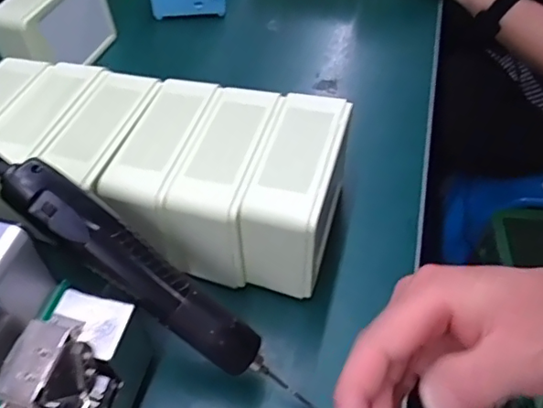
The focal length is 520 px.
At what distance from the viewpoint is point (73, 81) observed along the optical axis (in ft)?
1.472

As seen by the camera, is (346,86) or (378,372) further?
(346,86)

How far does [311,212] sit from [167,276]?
0.106 metres

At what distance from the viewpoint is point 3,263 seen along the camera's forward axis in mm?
284

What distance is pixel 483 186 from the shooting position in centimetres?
98.9

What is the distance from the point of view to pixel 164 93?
1.447 feet

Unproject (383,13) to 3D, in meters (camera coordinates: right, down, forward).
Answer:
(0.143, -0.245, 0.681)

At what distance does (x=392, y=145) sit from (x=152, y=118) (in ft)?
0.803

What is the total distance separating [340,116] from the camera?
1.364 feet

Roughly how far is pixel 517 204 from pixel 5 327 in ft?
2.914

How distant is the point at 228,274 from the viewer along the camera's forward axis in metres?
0.420

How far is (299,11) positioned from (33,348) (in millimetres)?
577

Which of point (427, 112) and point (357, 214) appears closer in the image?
point (357, 214)

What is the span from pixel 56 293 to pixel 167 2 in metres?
0.464

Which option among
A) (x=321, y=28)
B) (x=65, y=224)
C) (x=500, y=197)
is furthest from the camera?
(x=500, y=197)

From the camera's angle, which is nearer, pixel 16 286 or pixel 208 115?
pixel 16 286

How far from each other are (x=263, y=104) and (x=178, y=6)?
325 mm

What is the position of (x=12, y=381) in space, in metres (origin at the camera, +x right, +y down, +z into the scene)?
(-0.142, 0.097, 0.278)

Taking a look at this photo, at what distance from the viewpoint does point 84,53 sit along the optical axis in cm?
61.4

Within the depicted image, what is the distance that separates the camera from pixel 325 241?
468 mm

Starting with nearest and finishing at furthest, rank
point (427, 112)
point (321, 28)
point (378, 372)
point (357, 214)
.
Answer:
point (378, 372)
point (357, 214)
point (427, 112)
point (321, 28)

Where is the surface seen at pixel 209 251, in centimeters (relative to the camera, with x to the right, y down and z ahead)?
(-4.8, 3.6, 39.9)

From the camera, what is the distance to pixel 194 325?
1.126ft
